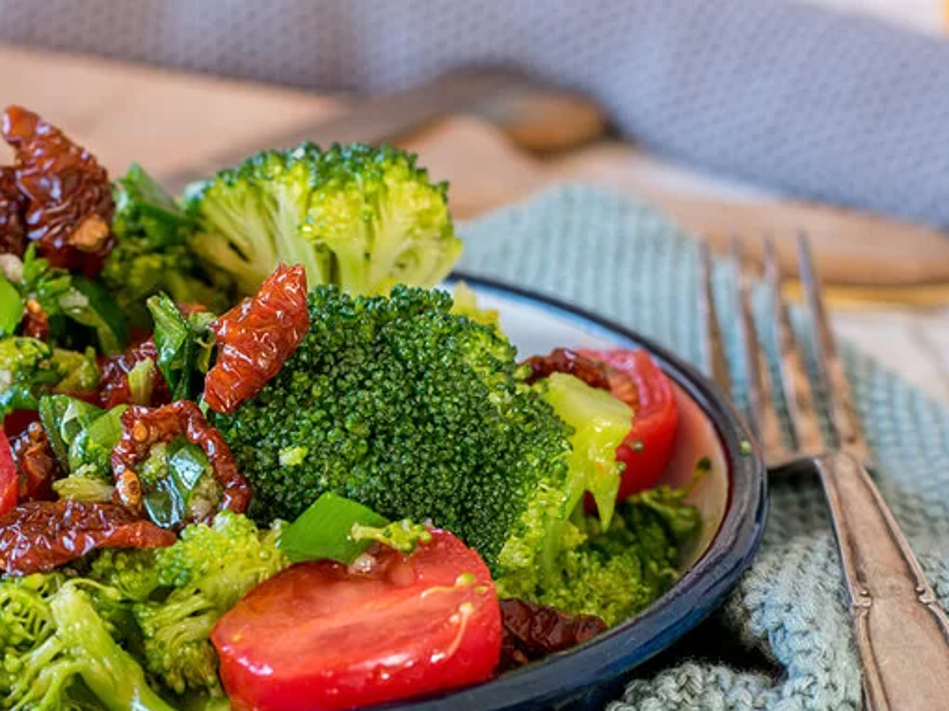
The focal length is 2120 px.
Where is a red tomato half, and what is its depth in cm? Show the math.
Position in the image: (361, 631)
Edge pixels: (220, 661), (495, 602)
Apparent size = √((495 − 220)² + (661 − 602)²) = 281 px
True size ≈ 4.0 cm
Depth = focal length × true size / apparent size = 2120 × 4.0 / 281 = 30.2 cm
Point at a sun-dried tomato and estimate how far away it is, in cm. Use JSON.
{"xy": [67, 535], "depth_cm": 31.4}
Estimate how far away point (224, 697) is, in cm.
31.0
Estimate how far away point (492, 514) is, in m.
0.334
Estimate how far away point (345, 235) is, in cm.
36.8
